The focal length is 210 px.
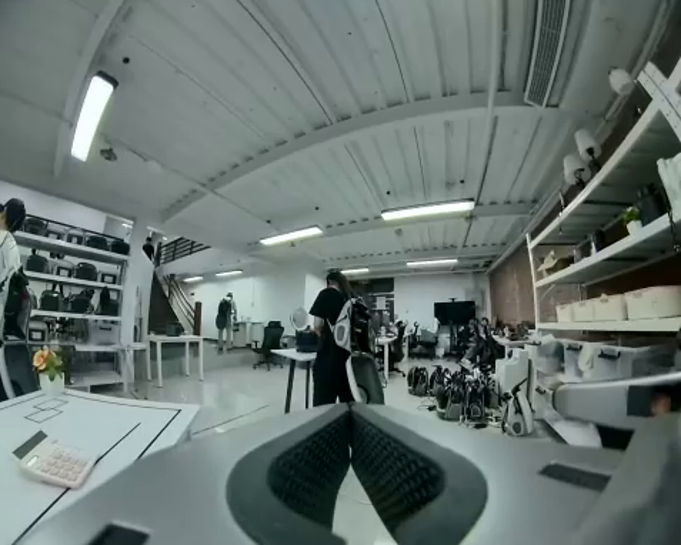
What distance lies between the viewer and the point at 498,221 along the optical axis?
11.629 ft

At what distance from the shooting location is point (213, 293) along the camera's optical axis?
17.026 feet

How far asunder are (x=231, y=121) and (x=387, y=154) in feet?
5.461

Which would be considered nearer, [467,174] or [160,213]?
[467,174]

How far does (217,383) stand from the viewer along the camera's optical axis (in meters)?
2.910

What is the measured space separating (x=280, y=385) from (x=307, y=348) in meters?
1.584

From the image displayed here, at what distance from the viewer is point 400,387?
304.6 cm

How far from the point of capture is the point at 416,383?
2721mm

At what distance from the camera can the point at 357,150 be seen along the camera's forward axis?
2.275 metres

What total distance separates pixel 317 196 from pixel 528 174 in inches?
118.73

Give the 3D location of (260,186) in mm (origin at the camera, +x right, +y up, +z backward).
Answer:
(-1108, 1222, -2862)

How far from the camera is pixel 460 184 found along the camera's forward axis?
2.720 metres

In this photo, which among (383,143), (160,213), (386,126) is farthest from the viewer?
(160,213)

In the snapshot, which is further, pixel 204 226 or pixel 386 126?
pixel 204 226

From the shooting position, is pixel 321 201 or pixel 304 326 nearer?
pixel 304 326

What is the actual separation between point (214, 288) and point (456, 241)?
19.947 feet

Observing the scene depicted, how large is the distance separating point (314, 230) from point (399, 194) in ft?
4.513

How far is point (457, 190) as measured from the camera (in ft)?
9.356

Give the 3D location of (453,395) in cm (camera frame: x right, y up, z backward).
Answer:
(119.7, -128.2, -188.1)

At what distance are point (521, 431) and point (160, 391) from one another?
4.349 metres

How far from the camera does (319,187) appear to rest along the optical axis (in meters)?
2.972

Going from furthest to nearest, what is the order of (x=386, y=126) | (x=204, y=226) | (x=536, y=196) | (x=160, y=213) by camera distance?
(x=204, y=226) > (x=160, y=213) > (x=536, y=196) > (x=386, y=126)

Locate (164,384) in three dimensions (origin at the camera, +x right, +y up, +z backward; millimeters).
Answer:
(-2711, -1630, -2490)
